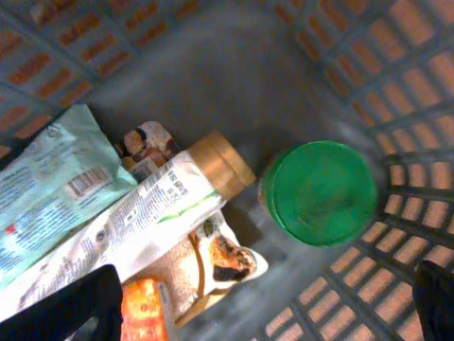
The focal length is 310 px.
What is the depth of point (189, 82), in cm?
25.5
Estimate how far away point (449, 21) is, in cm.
14.3
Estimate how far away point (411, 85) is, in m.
0.189
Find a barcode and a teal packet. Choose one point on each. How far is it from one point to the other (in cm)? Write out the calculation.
Barcode: pixel (93, 179), depth ≈ 21.0 cm
Teal packet: pixel (65, 179), depth ≈ 20.8 cm
Offset in the image plane ≈ 1.8 cm
Depth offset = 21.0 - 20.8 = 0.2 cm
Distance = √(offset in the image plane² + depth offset²) = √(1.8² + 0.2²) = 1.8 cm
